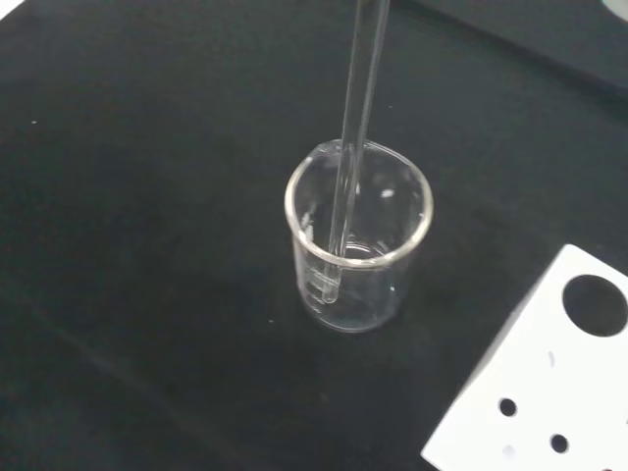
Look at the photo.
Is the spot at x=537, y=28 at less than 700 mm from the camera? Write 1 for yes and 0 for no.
1
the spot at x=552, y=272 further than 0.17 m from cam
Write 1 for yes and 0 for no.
1
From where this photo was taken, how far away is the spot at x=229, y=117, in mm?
approximately 432 mm
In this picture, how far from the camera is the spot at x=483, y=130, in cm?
approximately 43 cm
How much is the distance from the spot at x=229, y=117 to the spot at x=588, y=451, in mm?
approximately 308 mm
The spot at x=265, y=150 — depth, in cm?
approximately 42 cm
